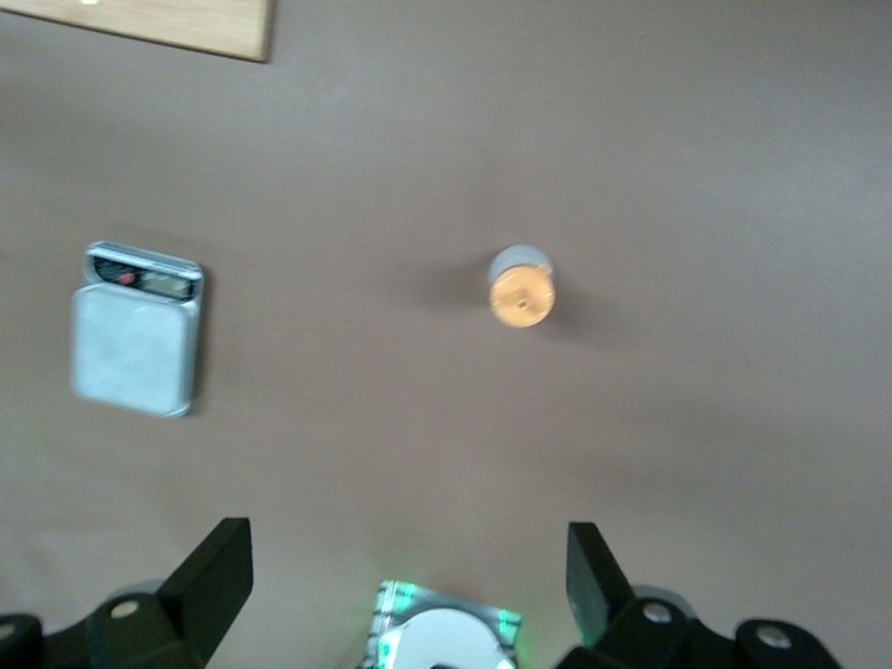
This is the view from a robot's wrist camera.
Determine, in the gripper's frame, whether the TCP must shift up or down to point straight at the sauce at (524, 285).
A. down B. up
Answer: B. up
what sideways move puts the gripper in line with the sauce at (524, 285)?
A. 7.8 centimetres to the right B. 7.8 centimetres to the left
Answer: A. 7.8 centimetres to the right
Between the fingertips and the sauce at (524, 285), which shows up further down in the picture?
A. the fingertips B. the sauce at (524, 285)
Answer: A. the fingertips
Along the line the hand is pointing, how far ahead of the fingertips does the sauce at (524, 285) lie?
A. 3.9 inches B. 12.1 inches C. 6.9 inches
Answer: B. 12.1 inches
